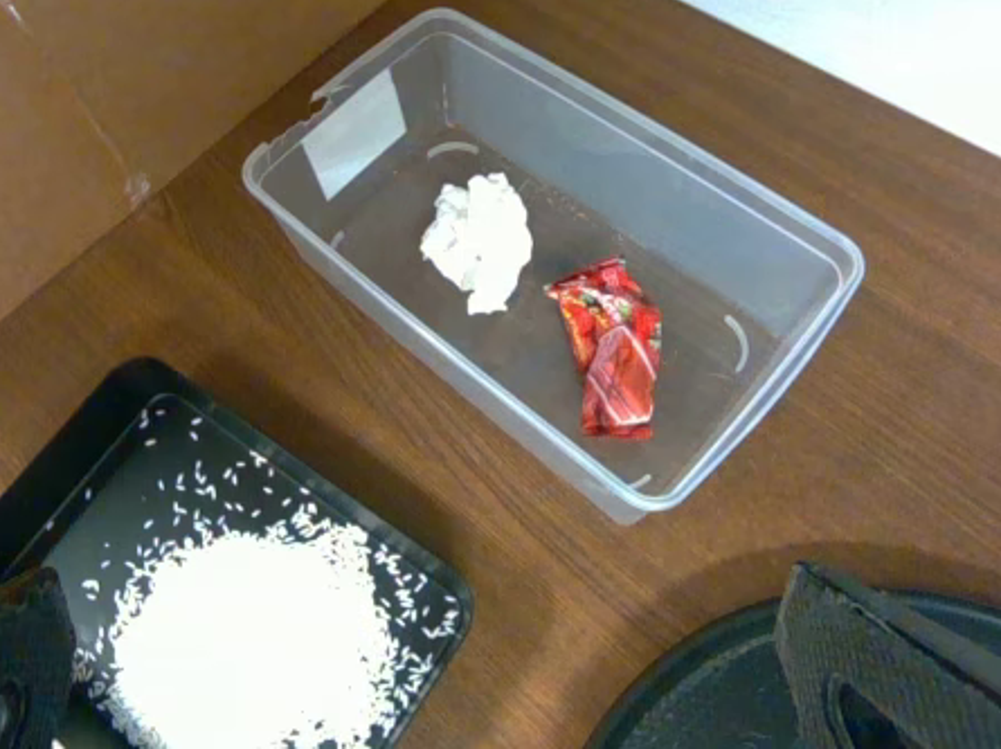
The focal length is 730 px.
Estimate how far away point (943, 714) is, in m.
0.066
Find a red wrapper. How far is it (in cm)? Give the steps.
Pixel: (606, 311)
Endpoints: (593, 265), (639, 437)
Size in pixels = √((639 - 593)² + (437 - 265)²) = 178 px
Real size ≈ 11.1 cm
Distance = focal length · real size / size in pixels = 730 · 11.1 / 178 = 45.5 cm
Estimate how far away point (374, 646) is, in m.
0.400
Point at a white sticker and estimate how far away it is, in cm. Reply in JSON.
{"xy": [363, 129], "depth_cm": 50.7}
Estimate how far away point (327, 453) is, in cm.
46.0
